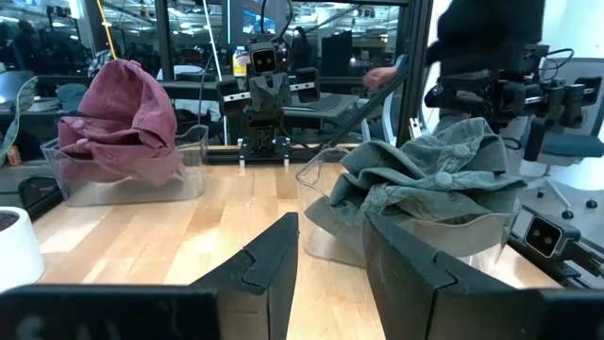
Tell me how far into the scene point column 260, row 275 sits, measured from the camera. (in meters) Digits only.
0.062
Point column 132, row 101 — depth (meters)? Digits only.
0.554
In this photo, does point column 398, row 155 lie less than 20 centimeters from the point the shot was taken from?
no
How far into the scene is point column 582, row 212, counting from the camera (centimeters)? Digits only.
261.2
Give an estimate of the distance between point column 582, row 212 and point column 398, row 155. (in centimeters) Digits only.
326.6
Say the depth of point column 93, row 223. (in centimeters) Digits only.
48.7
